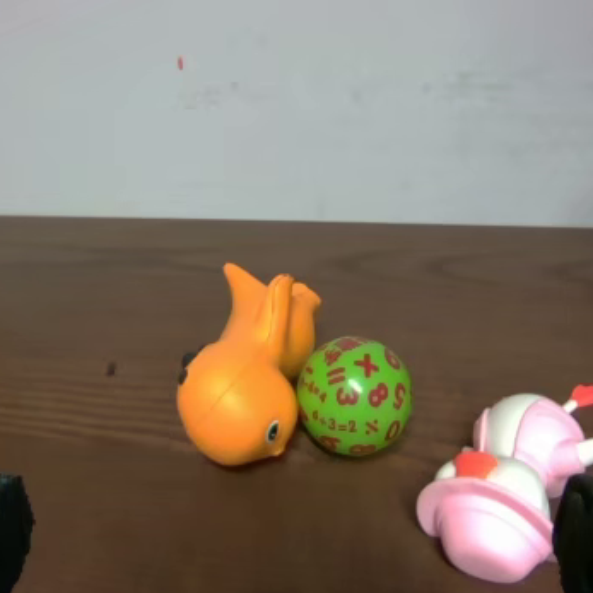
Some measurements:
I'm curious how wide the green ball @ (x=356, y=378) is. Measure in metres.
=> Approximately 0.062 m
Could you estimate how far the pink-and-white toy @ (x=481, y=506) is from the camera? Measure in metres.
=> Approximately 0.244 m
